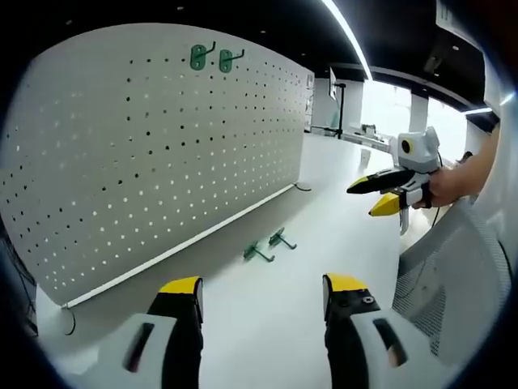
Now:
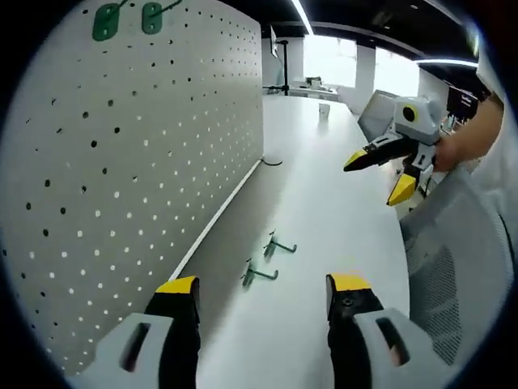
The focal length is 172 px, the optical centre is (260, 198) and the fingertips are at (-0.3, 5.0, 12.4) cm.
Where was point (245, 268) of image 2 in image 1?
[250, 245]
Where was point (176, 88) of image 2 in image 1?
[236, 112]
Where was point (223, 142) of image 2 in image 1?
[256, 160]
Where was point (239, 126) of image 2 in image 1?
[272, 151]
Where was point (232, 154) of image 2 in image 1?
[262, 172]
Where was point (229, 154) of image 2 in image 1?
[259, 171]
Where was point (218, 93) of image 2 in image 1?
[264, 121]
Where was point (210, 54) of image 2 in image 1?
[262, 92]
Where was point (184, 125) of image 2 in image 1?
[230, 139]
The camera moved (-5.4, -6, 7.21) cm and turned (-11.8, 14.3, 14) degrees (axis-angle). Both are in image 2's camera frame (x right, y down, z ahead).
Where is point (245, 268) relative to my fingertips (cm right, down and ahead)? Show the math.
Match in image 1: (250, 245)
Lens distortion: small
Corrected for the turn = (250, 245) rotated by (11.8, -14.3, -14) degrees = (214, 216)
Parallax in y = 216 - 268 = -52 px
Pixels from centre = 216 - 198 = 18 px
Depth = (focal length · move down - pixels from centre · move ahead) / parallax = (172 · (-6) - 18 · 7.21) / (-52) = (-1032 - 129.78) / (-52) = -1161.78 / (-52) = 22.3 cm
Right of the camera ≈ -2.1 cm
Down from the camera ≈ 9.7 cm
Offset = (right, down, depth) - fingertips = (-2.1, 9.7, 22.3) - (-0.3, 5.0, 12.4) = (-1.8, 4.7, 9.9) cm
Would the fingertips close on that exact spot? no
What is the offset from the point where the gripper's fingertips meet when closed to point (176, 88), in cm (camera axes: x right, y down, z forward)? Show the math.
Match in image 1: (236, 112)
Lens distortion: too large to triangulate
Depth by eye ≈ 14.2 cm
Right of the camera ≈ -9.3 cm
Down from the camera ≈ -11.9 cm
Offset = (right, down, depth) - fingertips = (-9.3, -11.9, 14.2) - (-0.3, 5.0, 12.4) = (-9.0, -16.9, 1.8) cm
Would the fingertips close on that exact spot? no
